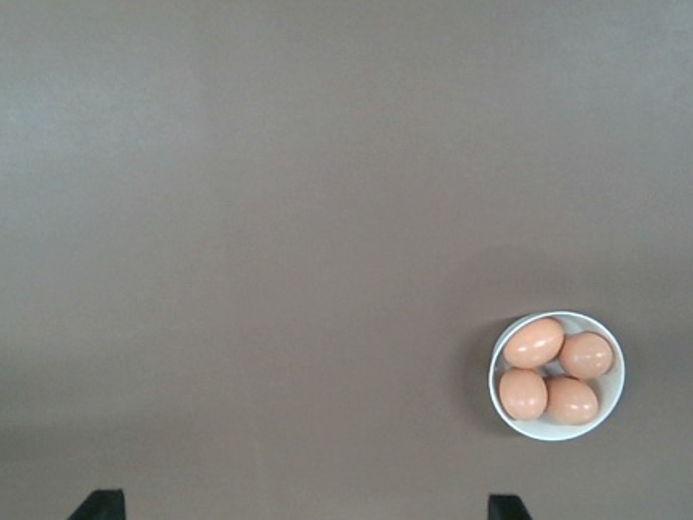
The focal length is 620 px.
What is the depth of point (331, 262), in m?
0.566
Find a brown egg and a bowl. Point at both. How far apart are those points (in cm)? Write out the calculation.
Brown egg: at (537, 342), depth ~ 53.7 cm
Bowl: at (609, 386), depth ~ 53.8 cm
Offset in the image plane ~ 7.5 cm
Depth offset = 53.8 - 53.7 = 0.1 cm
Straight-line distance = sqrt(offset in the image plane**2 + depth offset**2) = sqrt(7.5**2 + 0.1**2) = 7.5 cm
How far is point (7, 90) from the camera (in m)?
0.541
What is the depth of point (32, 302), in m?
0.578
